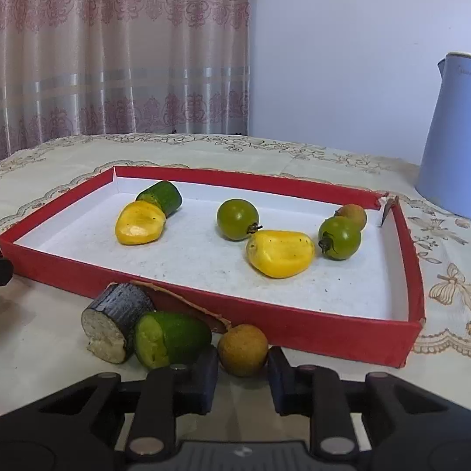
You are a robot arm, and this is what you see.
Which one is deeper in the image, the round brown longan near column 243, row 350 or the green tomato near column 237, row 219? Depth comparison of the green tomato near column 237, row 219 and the round brown longan near column 243, row 350: the farther is the green tomato.
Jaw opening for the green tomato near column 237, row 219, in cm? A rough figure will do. The real width of the green tomato near column 237, row 219 is roughly 4 cm.
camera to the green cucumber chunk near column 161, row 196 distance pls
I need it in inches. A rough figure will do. In camera coordinates, the green cucumber chunk near column 161, row 196 has a depth of 11 in.
